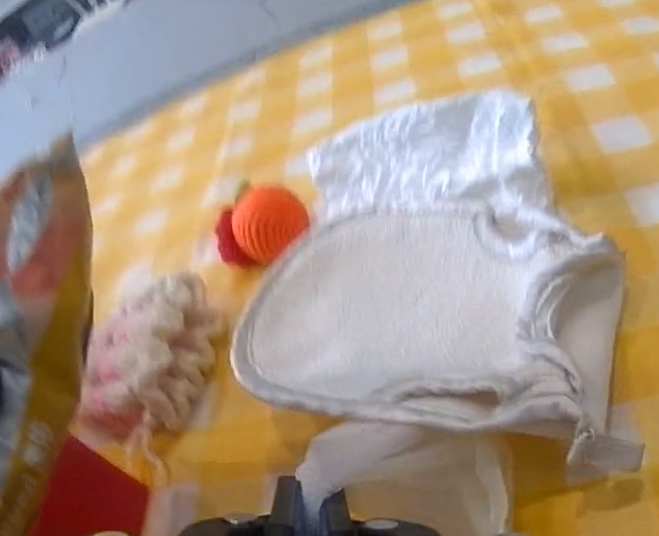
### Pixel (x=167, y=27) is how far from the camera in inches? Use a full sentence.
The camera sees pixel (x=167, y=27) at a depth of 63 inches.

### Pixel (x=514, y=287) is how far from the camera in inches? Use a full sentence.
The camera sees pixel (x=514, y=287) at a depth of 9 inches.

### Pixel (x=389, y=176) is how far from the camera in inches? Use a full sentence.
The camera sees pixel (x=389, y=176) at a depth of 11 inches.

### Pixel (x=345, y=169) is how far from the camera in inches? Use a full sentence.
The camera sees pixel (x=345, y=169) at a depth of 12 inches.

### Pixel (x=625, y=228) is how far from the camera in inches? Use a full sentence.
The camera sees pixel (x=625, y=228) at a depth of 10 inches.

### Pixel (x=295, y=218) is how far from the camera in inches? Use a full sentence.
The camera sees pixel (x=295, y=218) at a depth of 13 inches.

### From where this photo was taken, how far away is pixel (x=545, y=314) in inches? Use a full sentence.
Pixel (x=545, y=314) sits 8 inches from the camera.

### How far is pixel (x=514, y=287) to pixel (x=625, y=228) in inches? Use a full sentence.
Between pixel (x=514, y=287) and pixel (x=625, y=228), the distance is 3 inches.

